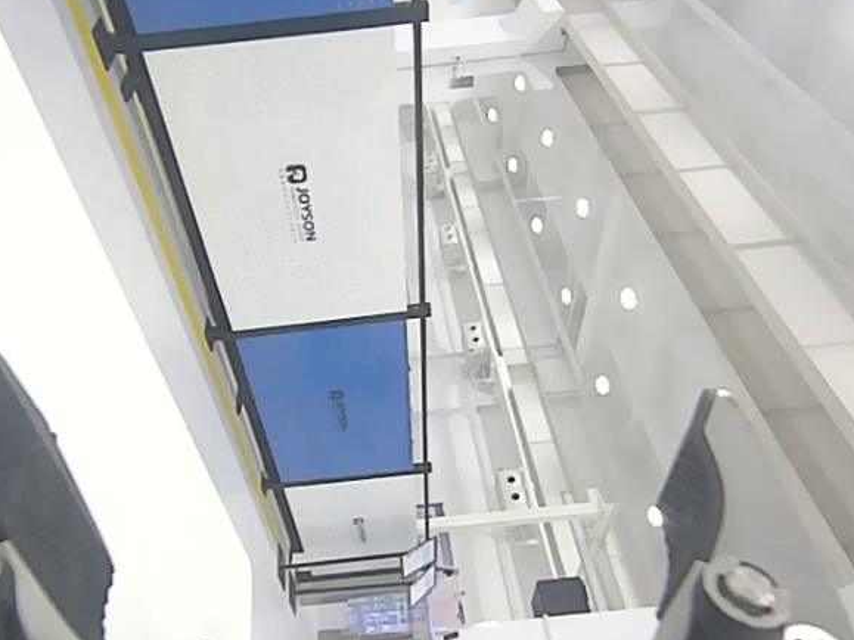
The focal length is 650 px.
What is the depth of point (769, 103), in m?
4.42
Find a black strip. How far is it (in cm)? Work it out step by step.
Position in the image: (396, 14)
Edges: (114, 46), (429, 10)
Apparent size = sqrt((429 - 114)^2 + (46 - 10)^2) = 317 px
True size: about 89.1 cm
Distance from the camera = focal length * true size / apparent size = 650 * 89.1 / 317 = 182.7 cm
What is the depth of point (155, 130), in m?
1.99
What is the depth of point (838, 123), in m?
3.98
